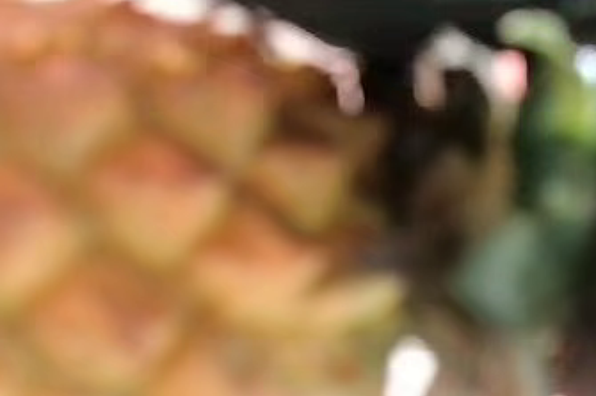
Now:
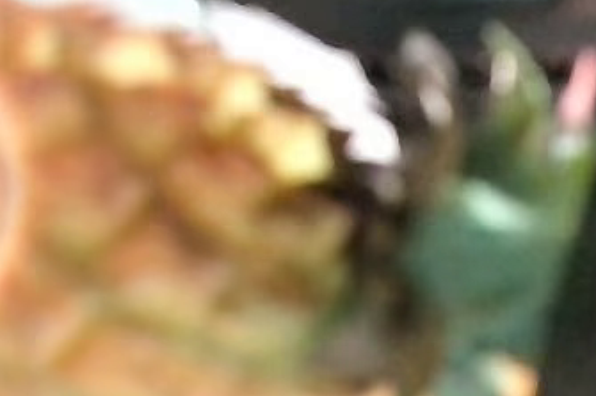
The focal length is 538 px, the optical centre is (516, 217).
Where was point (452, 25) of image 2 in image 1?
on the gripper
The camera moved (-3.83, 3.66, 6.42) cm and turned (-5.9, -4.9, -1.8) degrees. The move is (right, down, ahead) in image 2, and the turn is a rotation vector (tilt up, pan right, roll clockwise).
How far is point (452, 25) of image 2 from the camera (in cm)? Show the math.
Match in image 1: it moves with the camera, so can't triangulate
Depth by eye ≈ 6.0 cm
